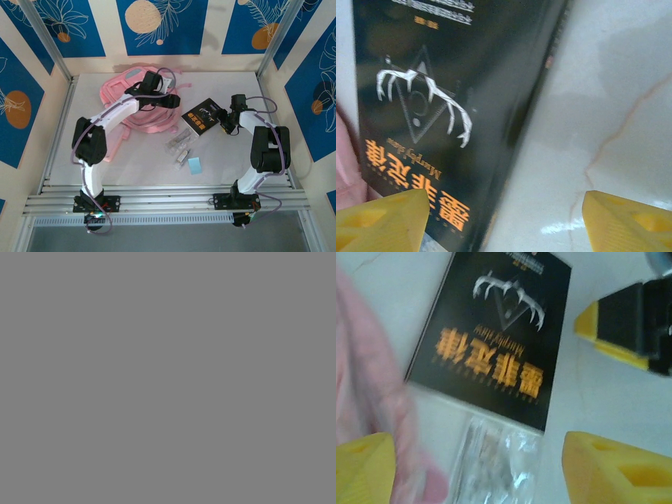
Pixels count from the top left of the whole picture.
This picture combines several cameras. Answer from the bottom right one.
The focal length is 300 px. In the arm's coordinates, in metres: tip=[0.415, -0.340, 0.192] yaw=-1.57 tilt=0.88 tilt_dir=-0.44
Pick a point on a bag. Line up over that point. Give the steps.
Bag: pixel (492, 477)
Spot straight below the gripper: (381, 440)
Gap right in the picture ≈ 0.102 m
Gap up in the picture ≈ -0.033 m
Picture right, in the arm's axes = (cos(yaw), sin(yaw)) = (cos(-1.57), sin(-1.57)) = (0.001, -1.000)
Picture up, in the arm's axes = (-sin(yaw), cos(yaw)) = (1.000, 0.001)
Move = gap right * picture right + gap up * picture up = 0.102 * (0.001, -1.000) + (-0.033) * (1.000, 0.001) = (-0.033, -0.102) m
New position = tip + move = (0.415, -0.340) + (-0.033, -0.102) = (0.382, -0.442) m
Length of the move = sqrt((-0.033)^2 + (-0.102)^2) = 0.107 m
Lined up already (within 0.02 m)? 0.107 >= 0.02, so no
